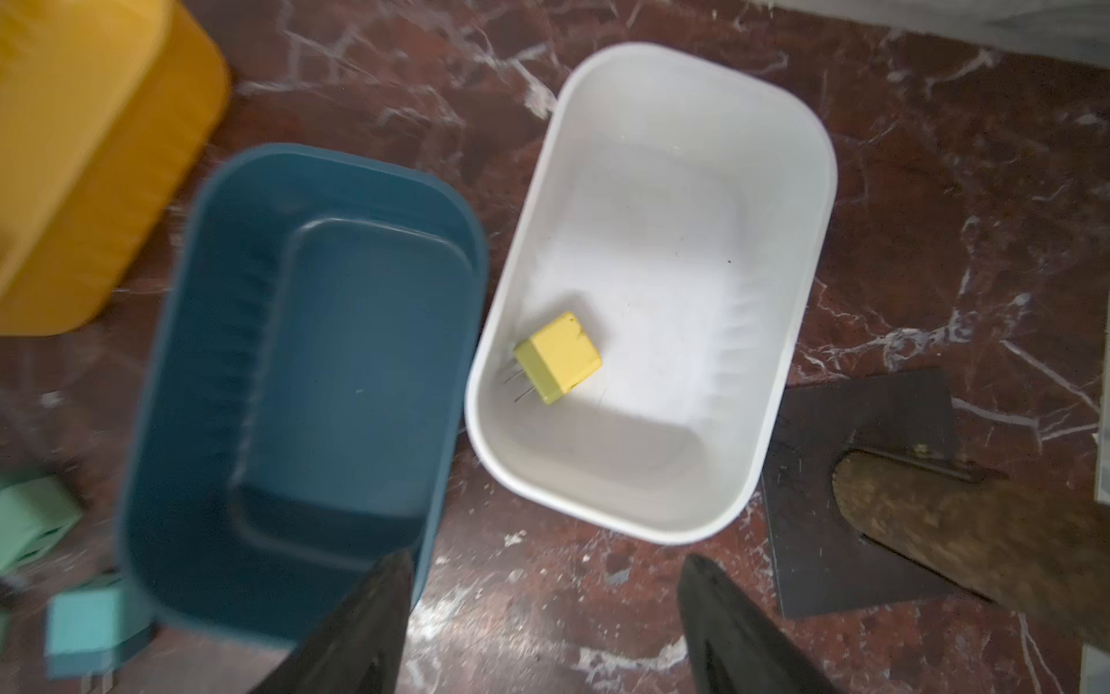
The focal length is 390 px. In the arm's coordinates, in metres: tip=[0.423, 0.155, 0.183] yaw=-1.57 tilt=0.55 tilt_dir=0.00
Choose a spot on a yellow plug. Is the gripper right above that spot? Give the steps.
Yellow plug: pixel (557, 355)
Where the gripper would land: (544, 455)
Error right in the image ≈ 0.008 m
Error up in the image ≈ 0.060 m
Image right, in the arm's axes = (cos(yaw), sin(yaw)) = (cos(-1.57), sin(-1.57)) = (0.001, -1.000)
Image up, in the arm's axes = (-sin(yaw), cos(yaw)) = (1.000, 0.001)
Move = error right × image right + error up × image up = 0.008 × (0.001, -1.000) + 0.060 × (1.000, 0.001) = (0.060, -0.008) m
Goal = tip + move = (0.423, 0.155) + (0.060, -0.008) = (0.483, 0.147) m
Distance to move = √(0.060² + (-0.008)²) = 0.061 m
Lined up (within 0.02 m)? 0.061 ≥ 0.02, so no
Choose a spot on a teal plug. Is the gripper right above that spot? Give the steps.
Teal plug: pixel (98, 617)
Where the gripper would land: (544, 455)
Error right in the image ≈ -0.271 m
Error up in the image ≈ -0.093 m
Image right, in the arm's axes = (cos(yaw), sin(yaw)) = (cos(-1.57), sin(-1.57)) = (0.001, -1.000)
Image up, in the arm's axes = (-sin(yaw), cos(yaw)) = (1.000, 0.001)
Move = error right × image right + error up × image up = -0.271 × (0.001, -1.000) + (-0.093) × (1.000, 0.001) = (-0.093, 0.271) m
Goal = tip + move = (0.423, 0.155) + (-0.093, 0.271) = (0.330, 0.426) m
Distance to move = √((-0.093)² + 0.271²) = 0.287 m
Lined up (within 0.02 m)? 0.287 ≥ 0.02, so no
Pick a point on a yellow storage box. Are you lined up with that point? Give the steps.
Yellow storage box: pixel (113, 70)
Where the gripper would land: (544, 455)
Error right in the image ≈ -0.310 m
Error up in the image ≈ 0.247 m
Image right, in the arm's axes = (cos(yaw), sin(yaw)) = (cos(-1.57), sin(-1.57)) = (0.001, -1.000)
Image up, in the arm's axes = (-sin(yaw), cos(yaw)) = (1.000, 0.001)
Move = error right × image right + error up × image up = -0.310 × (0.001, -1.000) + 0.247 × (1.000, 0.001) = (0.247, 0.310) m
Goal = tip + move = (0.423, 0.155) + (0.247, 0.310) = (0.670, 0.465) m
Distance to move = √(0.247² + 0.310²) = 0.396 m
Lined up (within 0.02 m)? 0.396 ≥ 0.02, so no
